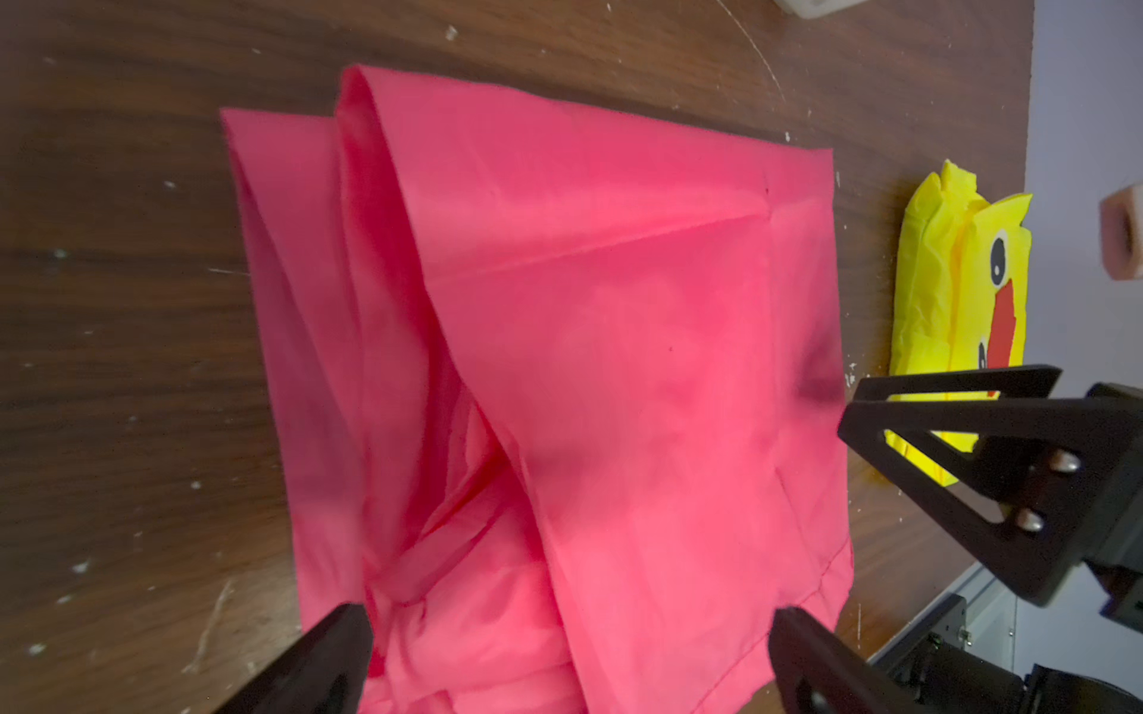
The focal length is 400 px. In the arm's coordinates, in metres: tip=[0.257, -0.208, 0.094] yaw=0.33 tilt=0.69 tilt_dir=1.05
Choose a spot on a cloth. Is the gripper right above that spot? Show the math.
Cloth: at (545, 284)
Where the gripper would land: (506, 545)
Offset right in the picture ≈ 0.009 m
Offset up in the picture ≈ 0.077 m
Picture right, in the arm's axes = (cos(yaw), sin(yaw)) = (cos(0.33), sin(0.33)) = (0.946, 0.324)
Picture up, in the arm's axes = (-sin(yaw), cos(yaw)) = (-0.324, 0.946)
Move = offset right × picture right + offset up × picture up = 0.009 × (0.946, 0.324) + 0.077 × (-0.324, 0.946) = (-0.016, 0.076) m
Goal = tip + move = (0.257, -0.208) + (-0.016, 0.076) = (0.241, -0.132) m
Distance to move = √((-0.016)² + 0.076²) = 0.078 m
Lined up (within 0.02 m)? 0.078 ≥ 0.02, so no
